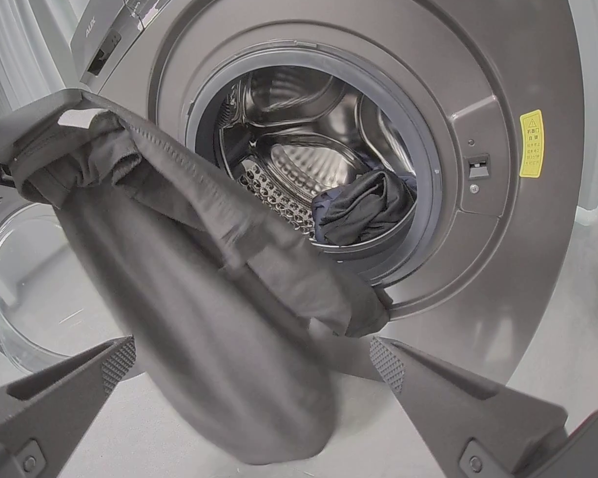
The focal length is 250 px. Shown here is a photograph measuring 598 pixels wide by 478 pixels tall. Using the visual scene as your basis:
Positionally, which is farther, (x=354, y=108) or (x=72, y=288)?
(x=354, y=108)

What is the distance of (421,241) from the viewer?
0.265 meters

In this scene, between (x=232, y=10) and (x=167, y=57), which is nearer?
(x=232, y=10)

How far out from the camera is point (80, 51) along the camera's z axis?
9.45 inches

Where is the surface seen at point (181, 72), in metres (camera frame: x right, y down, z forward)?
(-0.132, -0.198, 0.238)

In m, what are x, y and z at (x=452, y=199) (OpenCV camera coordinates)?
(0.145, -0.033, 0.224)

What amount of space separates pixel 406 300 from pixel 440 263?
0.079m

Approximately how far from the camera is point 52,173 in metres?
0.108

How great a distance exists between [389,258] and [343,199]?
0.425 feet

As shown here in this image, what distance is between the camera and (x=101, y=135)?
11.2 cm

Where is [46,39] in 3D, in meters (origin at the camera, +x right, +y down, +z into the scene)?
(-1.369, -1.118, 0.691)

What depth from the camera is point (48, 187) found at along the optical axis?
0.109m

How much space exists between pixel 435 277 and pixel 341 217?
0.167m

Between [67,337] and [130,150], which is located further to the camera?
[67,337]

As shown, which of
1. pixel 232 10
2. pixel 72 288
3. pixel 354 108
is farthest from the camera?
pixel 354 108

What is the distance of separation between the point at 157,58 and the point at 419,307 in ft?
1.496

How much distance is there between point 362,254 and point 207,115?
29.0cm

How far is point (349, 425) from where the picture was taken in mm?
461

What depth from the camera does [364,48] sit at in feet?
0.562

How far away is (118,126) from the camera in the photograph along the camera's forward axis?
0.112 metres

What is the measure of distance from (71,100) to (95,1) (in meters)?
0.293

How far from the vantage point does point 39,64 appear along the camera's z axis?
2.577ft

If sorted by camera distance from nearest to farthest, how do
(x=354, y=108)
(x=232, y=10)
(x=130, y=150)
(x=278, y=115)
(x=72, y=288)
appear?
(x=130, y=150) → (x=232, y=10) → (x=72, y=288) → (x=354, y=108) → (x=278, y=115)
